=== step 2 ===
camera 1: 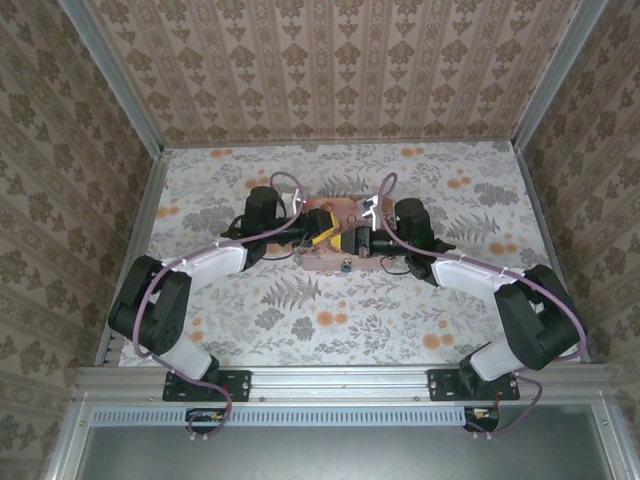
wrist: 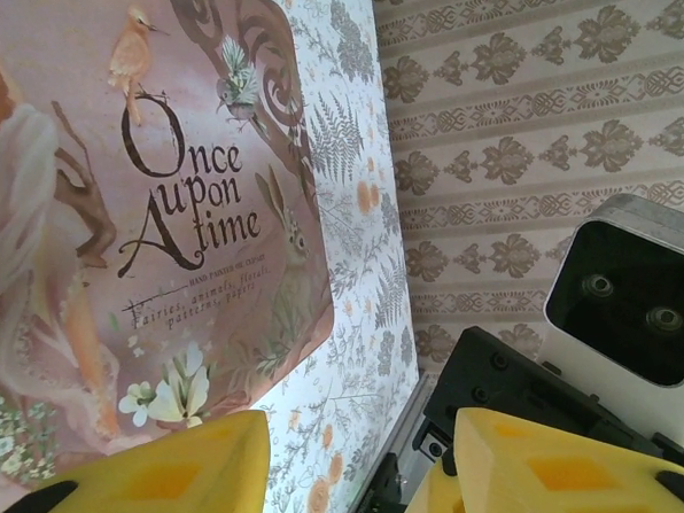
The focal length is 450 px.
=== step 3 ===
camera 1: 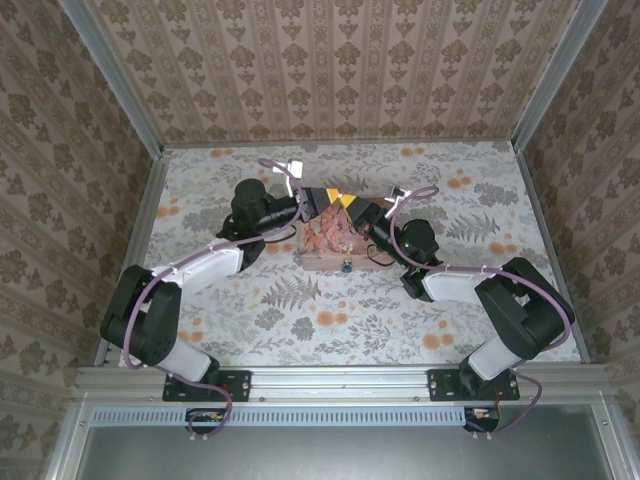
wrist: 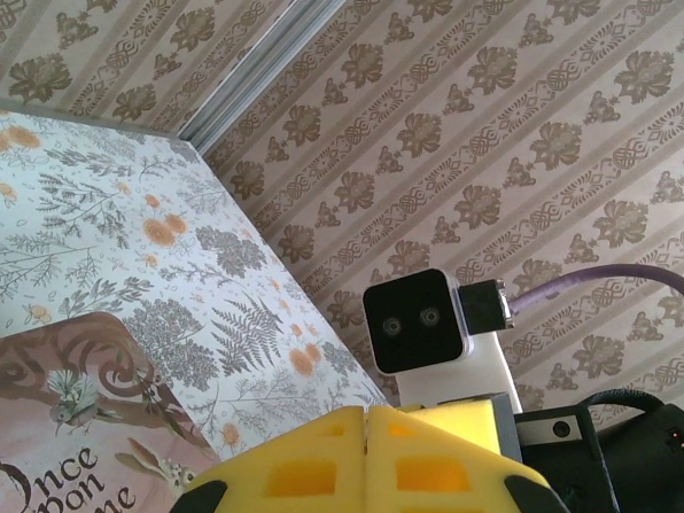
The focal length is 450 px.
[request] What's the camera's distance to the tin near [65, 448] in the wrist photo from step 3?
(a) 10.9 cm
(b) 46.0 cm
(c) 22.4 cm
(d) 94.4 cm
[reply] (c)
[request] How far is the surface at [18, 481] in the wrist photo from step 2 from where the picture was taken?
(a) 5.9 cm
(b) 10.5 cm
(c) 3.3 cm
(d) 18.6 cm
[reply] (b)
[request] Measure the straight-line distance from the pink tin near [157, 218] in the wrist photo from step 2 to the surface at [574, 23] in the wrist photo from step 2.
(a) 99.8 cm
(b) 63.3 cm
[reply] (b)
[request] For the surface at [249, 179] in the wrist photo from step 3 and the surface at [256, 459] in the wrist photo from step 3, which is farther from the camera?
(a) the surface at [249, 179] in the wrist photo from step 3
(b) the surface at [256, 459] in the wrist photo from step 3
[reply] (a)
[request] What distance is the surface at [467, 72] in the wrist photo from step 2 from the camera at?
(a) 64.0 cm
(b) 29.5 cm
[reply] (a)
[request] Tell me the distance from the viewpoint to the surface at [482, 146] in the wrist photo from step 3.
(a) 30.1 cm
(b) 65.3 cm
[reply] (b)
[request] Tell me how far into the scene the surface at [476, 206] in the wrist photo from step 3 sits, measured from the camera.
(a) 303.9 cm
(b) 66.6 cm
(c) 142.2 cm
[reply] (b)
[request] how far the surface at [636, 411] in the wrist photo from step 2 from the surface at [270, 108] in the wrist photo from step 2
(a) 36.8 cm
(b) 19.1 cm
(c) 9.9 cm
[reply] (b)
